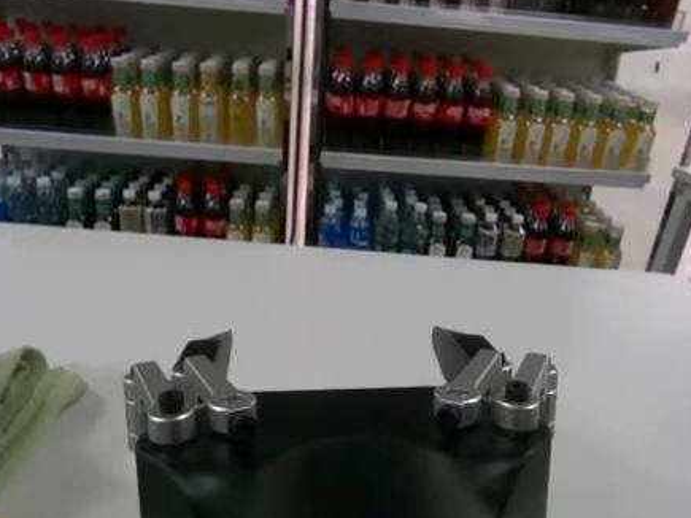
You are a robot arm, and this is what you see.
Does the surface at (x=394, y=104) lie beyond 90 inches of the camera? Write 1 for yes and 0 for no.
0
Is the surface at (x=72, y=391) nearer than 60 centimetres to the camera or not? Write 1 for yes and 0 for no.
1
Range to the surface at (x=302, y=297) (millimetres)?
487 millimetres
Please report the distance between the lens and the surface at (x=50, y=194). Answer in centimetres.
138.9 centimetres
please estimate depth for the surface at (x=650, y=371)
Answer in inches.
16.6 inches
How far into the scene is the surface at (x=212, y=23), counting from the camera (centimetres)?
152.9 centimetres
